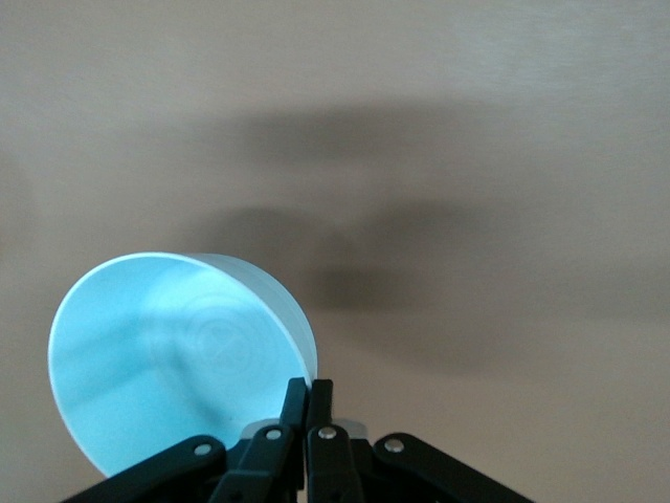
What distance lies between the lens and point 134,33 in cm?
25.4

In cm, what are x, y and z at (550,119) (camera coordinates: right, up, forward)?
(11.3, 7.1, 21.5)

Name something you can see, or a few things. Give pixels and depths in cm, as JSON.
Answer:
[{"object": "blue bowl", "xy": [172, 362], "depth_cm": 21.2}]

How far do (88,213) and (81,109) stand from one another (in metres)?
0.077

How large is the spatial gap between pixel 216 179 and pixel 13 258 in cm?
21.9

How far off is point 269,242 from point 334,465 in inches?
7.85

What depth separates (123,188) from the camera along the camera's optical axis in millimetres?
296

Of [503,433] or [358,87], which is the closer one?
[358,87]

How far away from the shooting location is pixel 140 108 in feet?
0.888

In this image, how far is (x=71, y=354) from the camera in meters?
0.176

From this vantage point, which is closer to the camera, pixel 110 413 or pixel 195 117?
pixel 110 413

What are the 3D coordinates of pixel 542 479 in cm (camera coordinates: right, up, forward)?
(14.9, -16.5, 29.2)

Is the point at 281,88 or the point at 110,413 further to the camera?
the point at 281,88

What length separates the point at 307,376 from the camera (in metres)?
0.152

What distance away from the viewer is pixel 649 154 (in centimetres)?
20.9

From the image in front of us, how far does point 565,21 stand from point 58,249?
1.267ft

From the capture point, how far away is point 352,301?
28.2 centimetres

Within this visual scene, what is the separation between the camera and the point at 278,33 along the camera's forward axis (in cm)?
23.3
